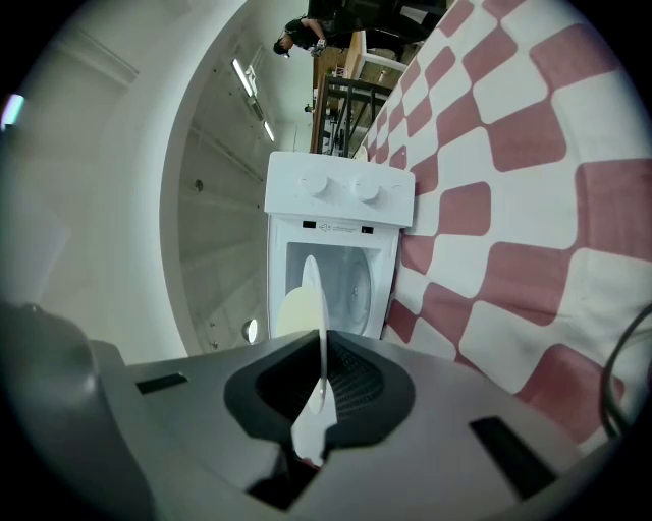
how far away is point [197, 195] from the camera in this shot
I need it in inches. 84.5 in
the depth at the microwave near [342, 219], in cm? 23.6 cm
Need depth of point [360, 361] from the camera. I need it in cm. 7.0 cm
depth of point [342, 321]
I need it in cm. 52.2 cm
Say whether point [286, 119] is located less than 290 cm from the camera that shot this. nope
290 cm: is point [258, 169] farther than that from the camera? yep
